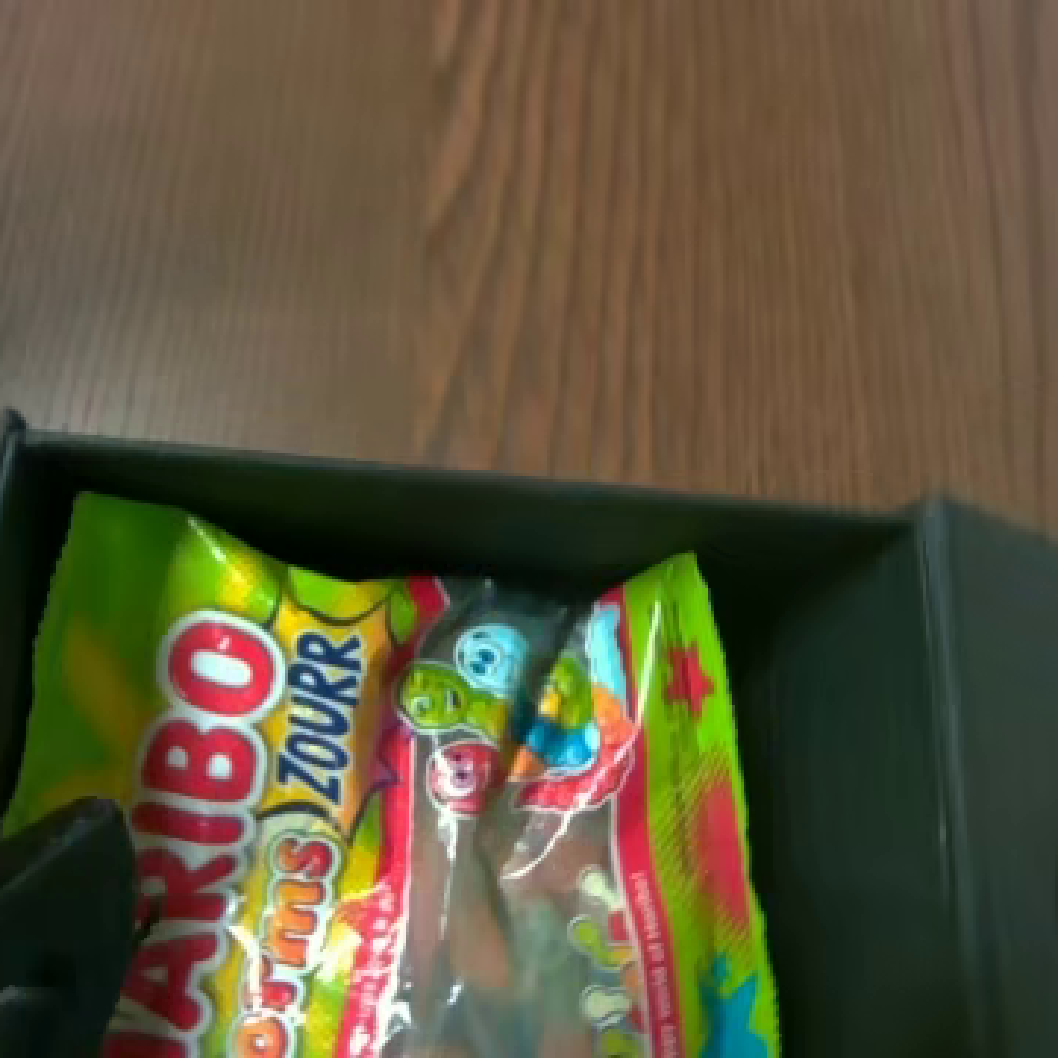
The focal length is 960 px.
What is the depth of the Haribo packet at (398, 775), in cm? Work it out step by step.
True size ≈ 15.1 cm
Edge pixels: (19, 774), (739, 777)
Size in the image = sqrt((739 - 19)^2 + (777 - 774)^2) = 720 px
Distance = focal length * true size / size in the image = 960 * 15.1 / 720 = 20.1 cm
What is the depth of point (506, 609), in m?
0.234
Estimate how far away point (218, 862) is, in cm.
19.9
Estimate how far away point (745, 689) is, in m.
0.258
